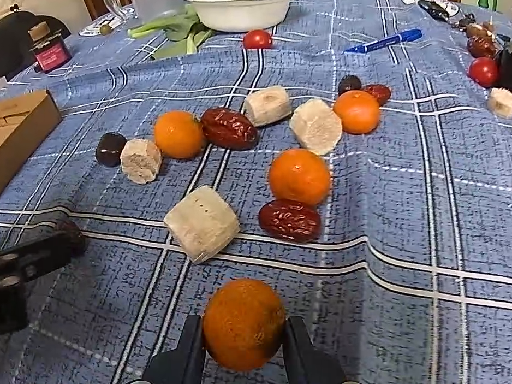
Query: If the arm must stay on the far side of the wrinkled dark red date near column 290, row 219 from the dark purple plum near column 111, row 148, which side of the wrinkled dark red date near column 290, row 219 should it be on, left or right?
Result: right
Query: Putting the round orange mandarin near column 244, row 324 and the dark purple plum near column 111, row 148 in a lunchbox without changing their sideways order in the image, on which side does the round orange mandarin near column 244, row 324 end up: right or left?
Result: right
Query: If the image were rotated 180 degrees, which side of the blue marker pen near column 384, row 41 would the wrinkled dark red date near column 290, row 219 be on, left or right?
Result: right
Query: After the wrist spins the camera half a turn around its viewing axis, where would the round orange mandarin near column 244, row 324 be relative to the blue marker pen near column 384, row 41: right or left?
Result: right
